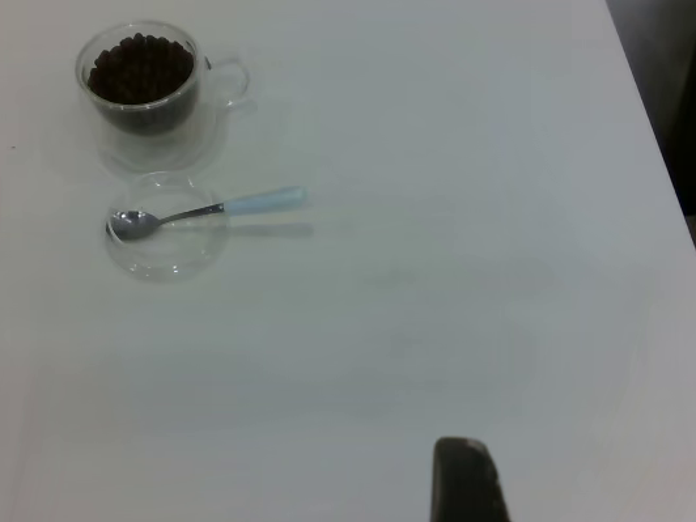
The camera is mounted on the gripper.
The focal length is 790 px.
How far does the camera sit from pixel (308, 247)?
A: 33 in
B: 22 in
B
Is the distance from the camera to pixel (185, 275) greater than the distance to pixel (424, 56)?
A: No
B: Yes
A
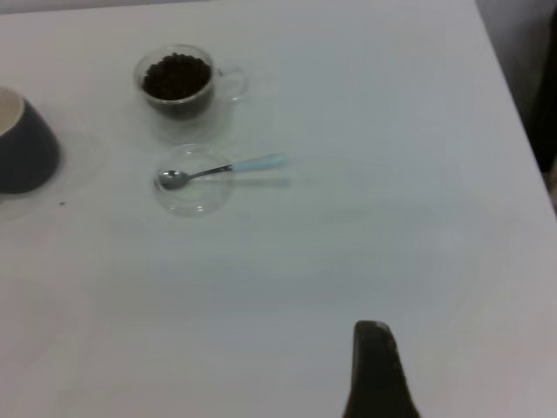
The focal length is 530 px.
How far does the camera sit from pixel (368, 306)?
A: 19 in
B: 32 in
A
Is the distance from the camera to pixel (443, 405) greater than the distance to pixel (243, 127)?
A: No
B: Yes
A
